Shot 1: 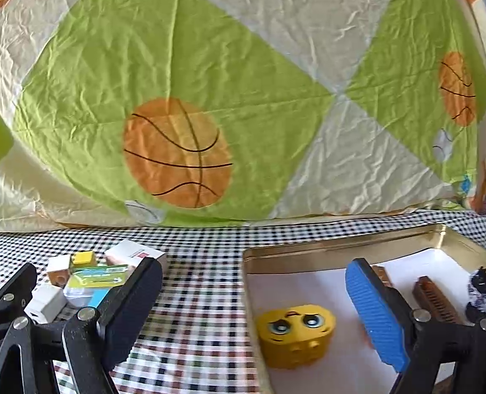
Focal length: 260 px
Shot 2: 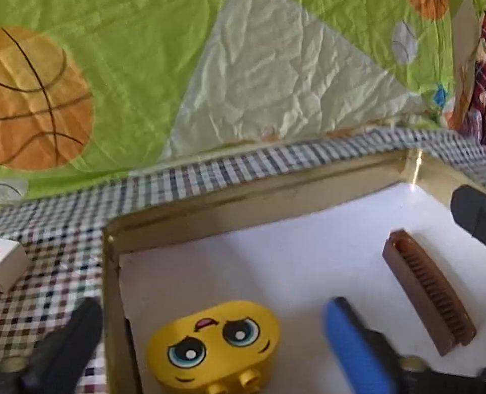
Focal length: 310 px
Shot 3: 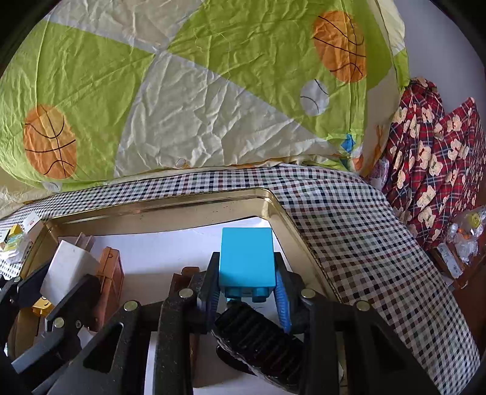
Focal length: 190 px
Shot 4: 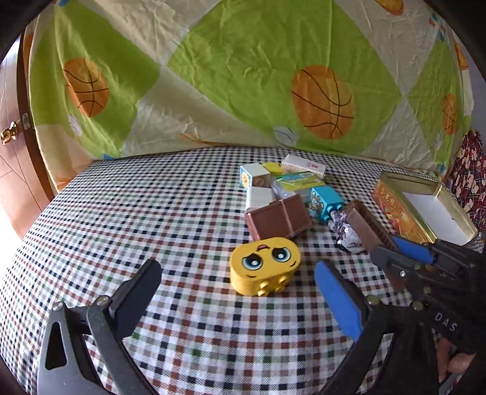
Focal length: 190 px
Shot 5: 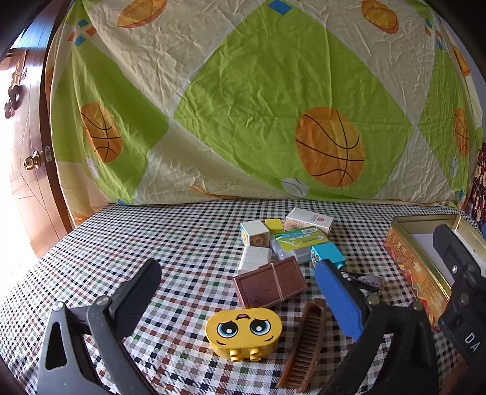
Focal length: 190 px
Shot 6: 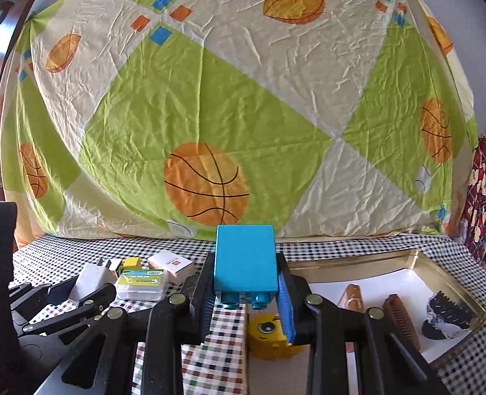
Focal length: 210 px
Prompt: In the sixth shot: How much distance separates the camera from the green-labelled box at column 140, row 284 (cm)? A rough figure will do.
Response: 26 cm

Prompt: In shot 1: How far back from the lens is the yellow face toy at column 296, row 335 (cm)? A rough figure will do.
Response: 17 cm

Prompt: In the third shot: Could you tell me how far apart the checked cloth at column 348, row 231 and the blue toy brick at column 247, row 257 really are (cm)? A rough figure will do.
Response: 18 cm

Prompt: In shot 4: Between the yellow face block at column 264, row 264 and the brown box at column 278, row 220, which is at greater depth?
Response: the brown box

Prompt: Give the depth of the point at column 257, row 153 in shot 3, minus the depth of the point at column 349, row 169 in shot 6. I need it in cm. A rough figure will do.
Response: -5 cm

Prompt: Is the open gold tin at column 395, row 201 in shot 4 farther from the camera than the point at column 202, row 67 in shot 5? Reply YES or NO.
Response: NO

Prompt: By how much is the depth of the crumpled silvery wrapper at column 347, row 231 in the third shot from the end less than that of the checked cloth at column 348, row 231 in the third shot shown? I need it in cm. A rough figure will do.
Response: 4 cm

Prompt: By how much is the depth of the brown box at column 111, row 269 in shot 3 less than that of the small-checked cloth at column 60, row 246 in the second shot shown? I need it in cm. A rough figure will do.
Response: 13 cm

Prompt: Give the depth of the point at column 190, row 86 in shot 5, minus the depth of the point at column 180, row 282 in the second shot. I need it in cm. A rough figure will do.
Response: 9 cm

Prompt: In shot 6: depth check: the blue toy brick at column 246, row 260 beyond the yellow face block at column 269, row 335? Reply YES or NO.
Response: NO

